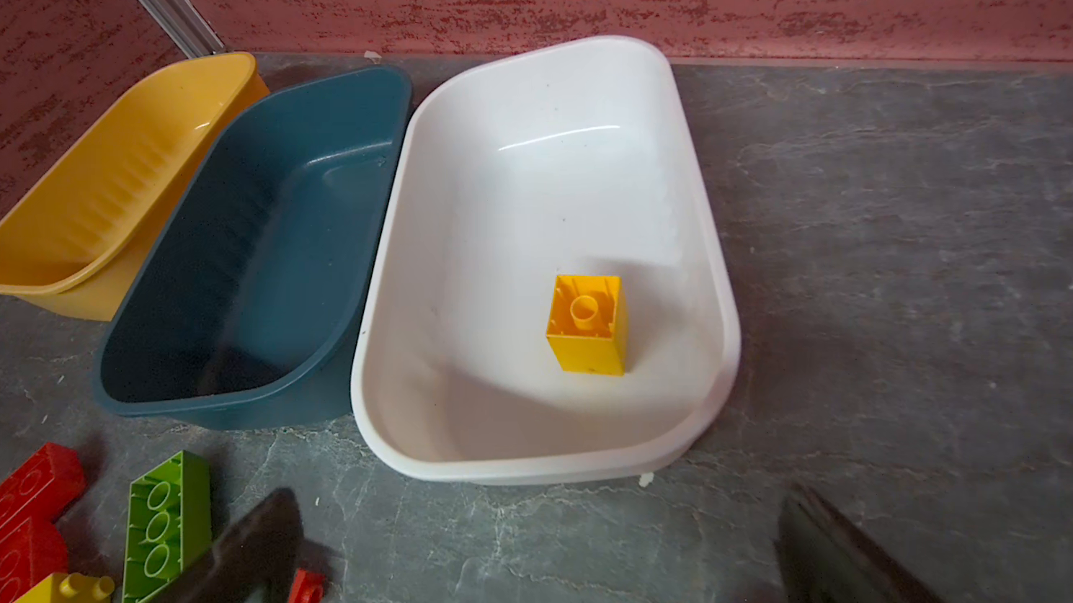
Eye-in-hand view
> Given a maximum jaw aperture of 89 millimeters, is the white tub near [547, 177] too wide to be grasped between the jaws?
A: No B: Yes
B
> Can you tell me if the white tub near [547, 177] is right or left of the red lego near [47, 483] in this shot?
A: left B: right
B
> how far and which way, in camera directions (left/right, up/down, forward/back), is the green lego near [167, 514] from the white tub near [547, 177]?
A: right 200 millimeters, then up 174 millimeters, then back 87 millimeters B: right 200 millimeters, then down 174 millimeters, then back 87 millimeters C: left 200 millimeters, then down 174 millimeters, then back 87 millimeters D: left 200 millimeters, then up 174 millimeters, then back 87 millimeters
C
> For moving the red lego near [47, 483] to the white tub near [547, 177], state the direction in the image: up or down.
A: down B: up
B
